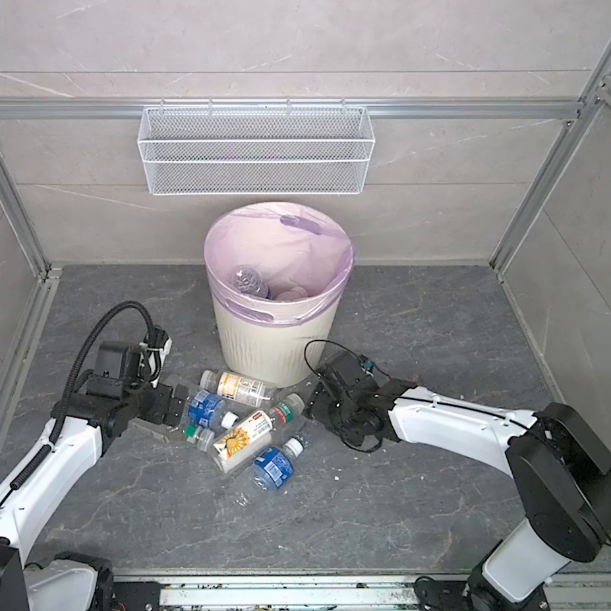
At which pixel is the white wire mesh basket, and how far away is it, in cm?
(302, 156), 89.8 cm
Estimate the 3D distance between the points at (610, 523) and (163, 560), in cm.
63.5
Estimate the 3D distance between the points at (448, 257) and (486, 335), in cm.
24.9
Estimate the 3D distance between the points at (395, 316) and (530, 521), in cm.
66.5
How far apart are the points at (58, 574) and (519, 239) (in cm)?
118.6
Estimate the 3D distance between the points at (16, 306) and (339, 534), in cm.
90.9
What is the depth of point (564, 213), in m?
1.038
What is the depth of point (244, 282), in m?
0.965
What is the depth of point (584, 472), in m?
0.490
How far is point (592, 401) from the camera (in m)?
0.958
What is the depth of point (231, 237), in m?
0.926
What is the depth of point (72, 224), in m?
1.163
